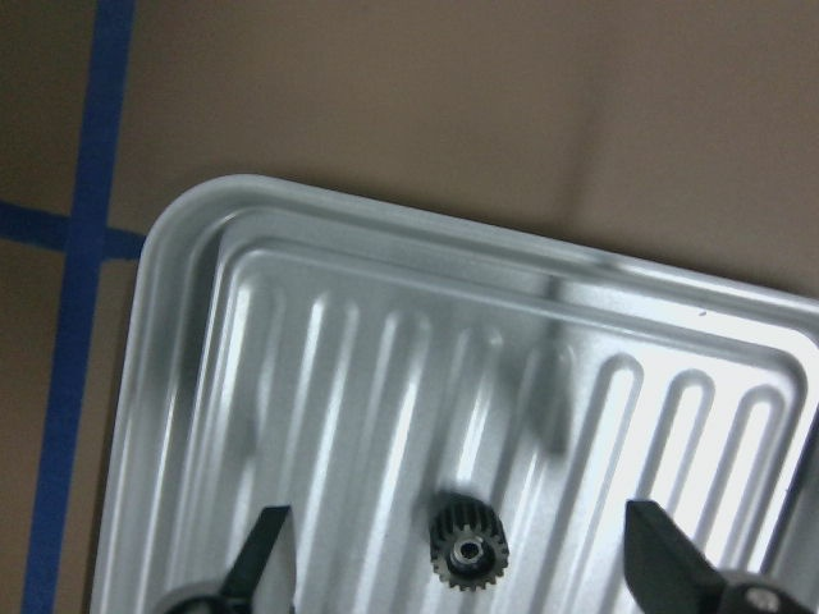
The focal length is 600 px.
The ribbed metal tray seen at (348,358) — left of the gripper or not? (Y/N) Y
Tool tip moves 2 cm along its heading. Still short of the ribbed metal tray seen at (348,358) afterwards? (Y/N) N
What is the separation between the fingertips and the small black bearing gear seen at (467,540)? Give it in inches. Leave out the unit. 0.3
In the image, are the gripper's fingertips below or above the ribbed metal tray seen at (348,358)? below
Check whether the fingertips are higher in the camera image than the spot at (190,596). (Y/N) Y
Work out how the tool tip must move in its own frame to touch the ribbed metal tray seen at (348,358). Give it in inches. left 1.2, up 1.7, forward 0.4
